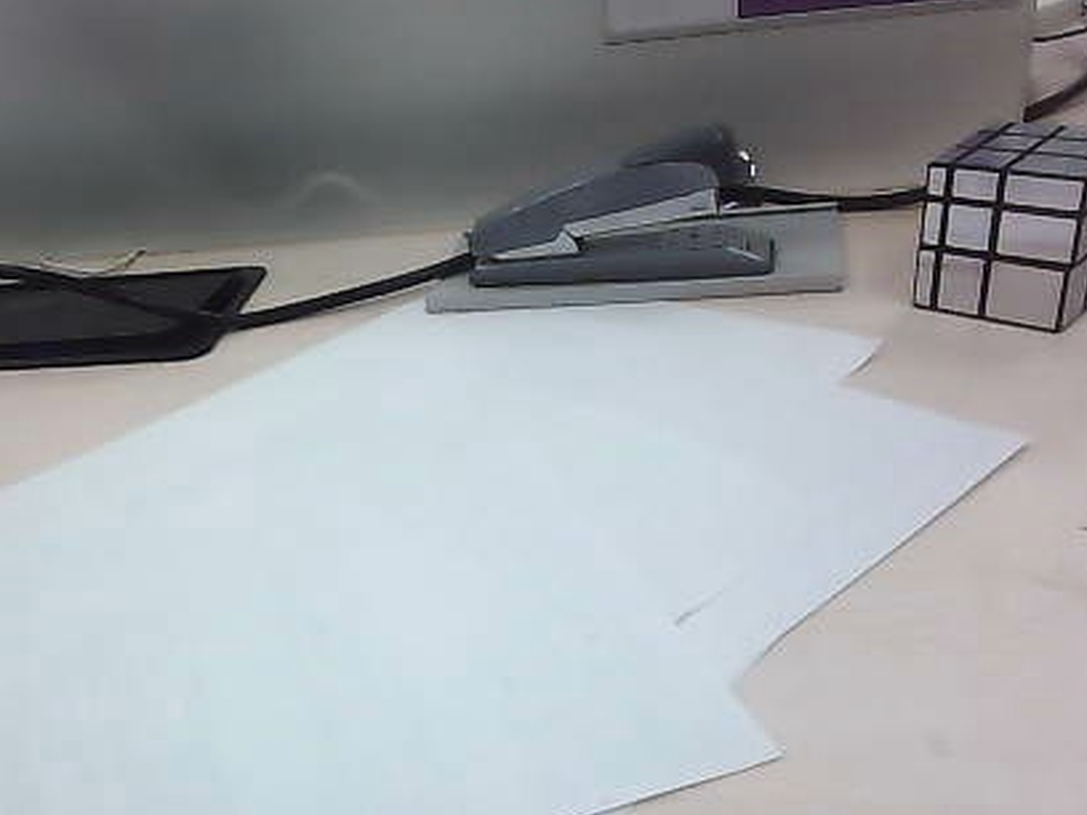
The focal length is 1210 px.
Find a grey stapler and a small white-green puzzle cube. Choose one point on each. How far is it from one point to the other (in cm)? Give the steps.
Grey stapler: at (638, 230), depth ≈ 54.2 cm
Small white-green puzzle cube: at (1029, 203), depth ≈ 43.5 cm
Difference in the image plane ≈ 12.0 cm
Depth difference = 54.2 − 43.5 = 10.7 cm
Total distance = √(difference in the image plane² + depth difference²) = √(12.0² + 10.7²) = 16.1 cm
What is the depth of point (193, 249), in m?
0.701
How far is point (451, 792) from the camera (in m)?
0.302
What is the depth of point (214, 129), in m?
0.656
